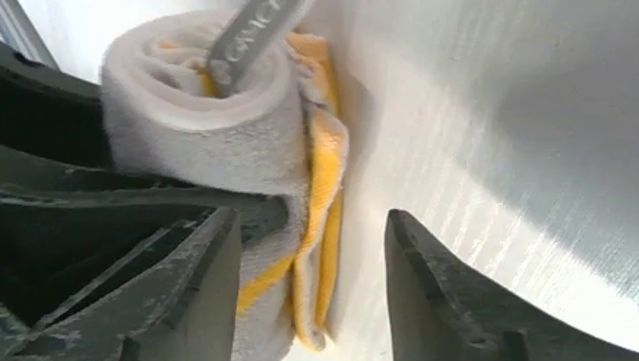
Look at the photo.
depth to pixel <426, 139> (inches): 7
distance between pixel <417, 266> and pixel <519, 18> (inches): 2
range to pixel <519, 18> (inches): 5
